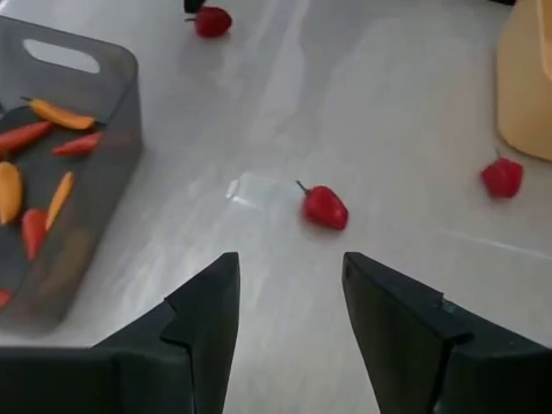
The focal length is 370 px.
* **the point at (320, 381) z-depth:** 24.4 centimetres
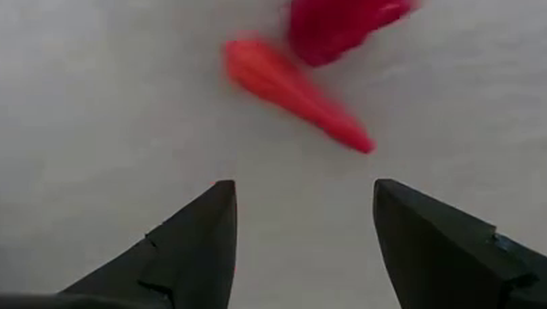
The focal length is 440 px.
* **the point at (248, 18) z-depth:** 13.4 centimetres
